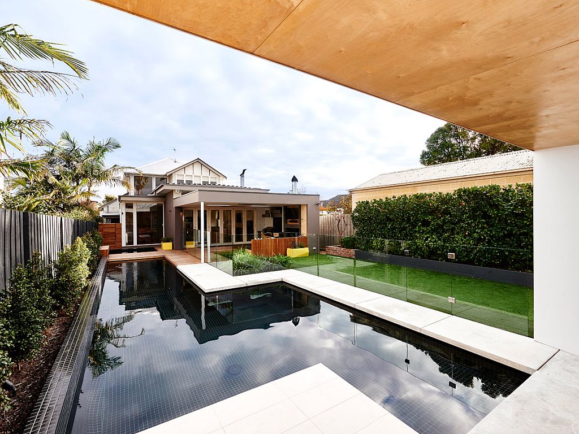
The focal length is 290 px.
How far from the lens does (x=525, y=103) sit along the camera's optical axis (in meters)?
2.51

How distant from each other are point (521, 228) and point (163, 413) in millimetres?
9785

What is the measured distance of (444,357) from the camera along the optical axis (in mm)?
4379

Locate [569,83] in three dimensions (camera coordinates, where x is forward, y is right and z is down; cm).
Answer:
(212, 208, -99)

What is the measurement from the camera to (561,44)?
1.67 meters

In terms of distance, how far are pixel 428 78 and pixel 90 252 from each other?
36.4 ft

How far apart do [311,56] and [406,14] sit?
1.94 feet

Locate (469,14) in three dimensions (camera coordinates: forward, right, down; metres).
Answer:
(1.43, 0.90, -1.01)

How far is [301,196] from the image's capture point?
14685 millimetres

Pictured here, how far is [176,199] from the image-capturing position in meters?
14.9

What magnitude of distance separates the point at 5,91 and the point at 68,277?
3.60 m

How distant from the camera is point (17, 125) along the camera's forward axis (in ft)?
12.6

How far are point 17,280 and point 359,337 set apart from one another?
5252mm

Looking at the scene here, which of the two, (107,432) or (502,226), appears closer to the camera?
(107,432)

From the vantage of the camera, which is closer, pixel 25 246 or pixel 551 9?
pixel 551 9

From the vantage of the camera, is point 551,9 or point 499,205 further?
point 499,205

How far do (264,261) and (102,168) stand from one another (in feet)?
44.0

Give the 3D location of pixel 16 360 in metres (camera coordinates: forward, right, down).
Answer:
(3.49, -3.30, 1.73)

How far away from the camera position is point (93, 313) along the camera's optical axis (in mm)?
6295

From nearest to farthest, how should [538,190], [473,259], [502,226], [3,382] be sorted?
[3,382] → [538,190] → [473,259] → [502,226]

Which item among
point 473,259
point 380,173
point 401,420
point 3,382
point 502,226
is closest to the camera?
point 3,382

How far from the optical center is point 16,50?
10.8ft

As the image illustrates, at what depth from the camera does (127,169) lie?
64.5ft
